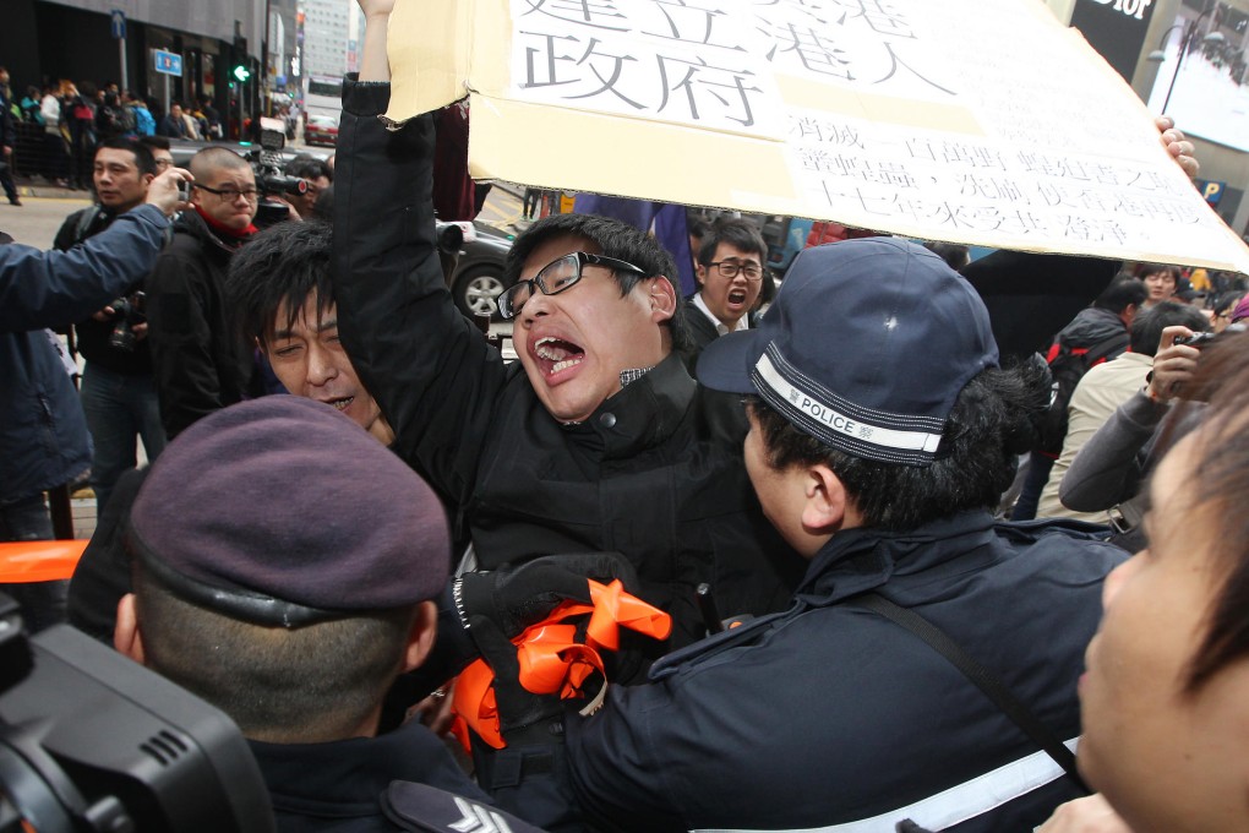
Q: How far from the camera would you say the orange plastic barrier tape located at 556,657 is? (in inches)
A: 30.8
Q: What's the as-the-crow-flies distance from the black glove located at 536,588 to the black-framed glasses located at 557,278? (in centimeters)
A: 40.0
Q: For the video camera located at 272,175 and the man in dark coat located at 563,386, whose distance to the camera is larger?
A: video camera
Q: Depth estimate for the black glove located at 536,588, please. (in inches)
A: 32.2
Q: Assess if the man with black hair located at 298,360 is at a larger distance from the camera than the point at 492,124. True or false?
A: True.
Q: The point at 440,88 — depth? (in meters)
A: 0.741
